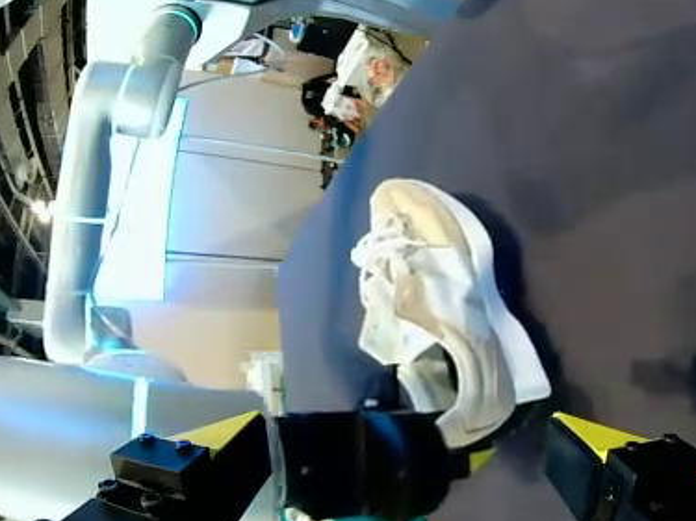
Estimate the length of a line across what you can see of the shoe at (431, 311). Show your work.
Real size: about 13.9 cm
Endpoints: (359, 342), (496, 285)
Size in the image = sqrt((496 - 359)^2 + (342 - 285)^2) = 148 px
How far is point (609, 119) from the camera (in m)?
0.304
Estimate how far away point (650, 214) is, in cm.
27.2
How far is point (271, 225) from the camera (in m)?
2.497
